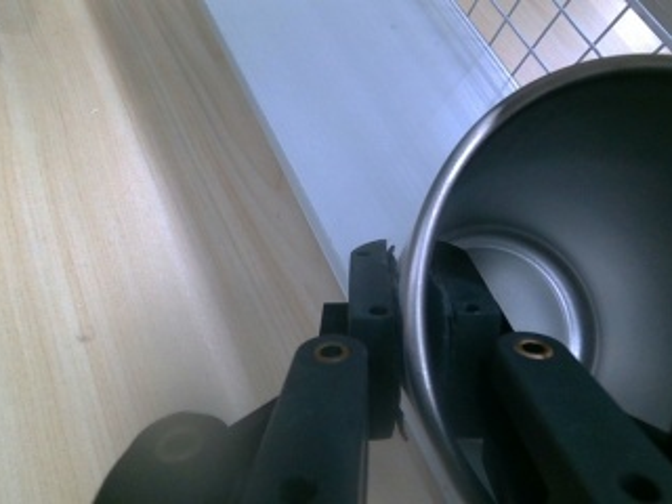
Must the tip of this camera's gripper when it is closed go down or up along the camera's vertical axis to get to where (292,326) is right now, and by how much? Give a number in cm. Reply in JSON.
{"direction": "down", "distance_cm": 2.3}

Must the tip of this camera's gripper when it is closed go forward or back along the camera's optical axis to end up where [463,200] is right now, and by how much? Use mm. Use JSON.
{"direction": "forward", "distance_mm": 42}

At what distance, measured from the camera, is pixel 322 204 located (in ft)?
0.651

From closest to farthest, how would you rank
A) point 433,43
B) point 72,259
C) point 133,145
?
point 72,259 < point 133,145 < point 433,43

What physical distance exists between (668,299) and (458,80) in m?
0.164

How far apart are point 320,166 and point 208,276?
0.069m

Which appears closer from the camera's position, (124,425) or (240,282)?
(124,425)

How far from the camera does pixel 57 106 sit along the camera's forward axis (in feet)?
0.659

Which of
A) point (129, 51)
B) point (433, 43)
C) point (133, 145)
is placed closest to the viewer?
point (133, 145)

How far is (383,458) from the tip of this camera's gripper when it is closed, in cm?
8.8

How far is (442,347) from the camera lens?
0.081 m

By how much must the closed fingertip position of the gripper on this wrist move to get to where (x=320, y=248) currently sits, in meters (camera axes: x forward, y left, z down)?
(0.088, 0.022, -0.008)

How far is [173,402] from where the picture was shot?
0.160m

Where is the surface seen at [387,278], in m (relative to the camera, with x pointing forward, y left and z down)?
(0.094, -0.011, 0.005)

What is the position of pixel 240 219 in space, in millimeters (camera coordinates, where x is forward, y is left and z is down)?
(197, 40, -14)

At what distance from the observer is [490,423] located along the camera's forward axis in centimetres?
7.6

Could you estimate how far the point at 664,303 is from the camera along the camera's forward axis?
0.482 feet

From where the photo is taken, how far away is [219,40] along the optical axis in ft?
0.788

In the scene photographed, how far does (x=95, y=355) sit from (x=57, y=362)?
0.037 feet

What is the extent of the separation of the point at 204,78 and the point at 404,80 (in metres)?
0.103

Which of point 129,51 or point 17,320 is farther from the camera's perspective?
point 129,51

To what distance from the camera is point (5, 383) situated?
0.151 m

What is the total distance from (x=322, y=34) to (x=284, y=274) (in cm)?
13.9

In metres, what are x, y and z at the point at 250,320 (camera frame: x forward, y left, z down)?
(0.178, 0.032, 0.026)

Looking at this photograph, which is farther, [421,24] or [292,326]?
[421,24]

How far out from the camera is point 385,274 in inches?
3.72

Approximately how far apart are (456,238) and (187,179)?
116mm
